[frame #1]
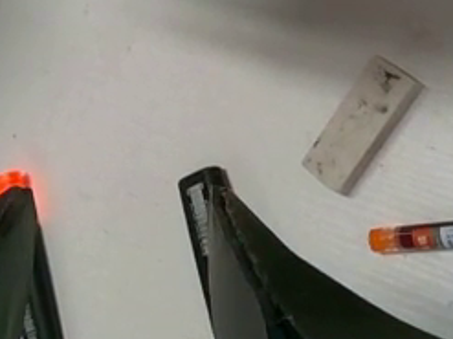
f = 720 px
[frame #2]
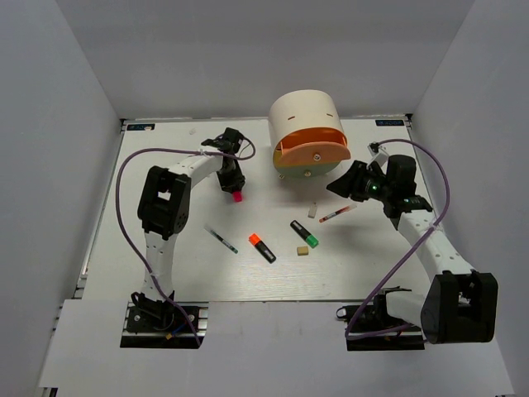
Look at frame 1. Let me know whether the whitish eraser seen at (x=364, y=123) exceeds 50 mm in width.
no

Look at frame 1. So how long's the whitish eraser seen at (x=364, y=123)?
54 mm

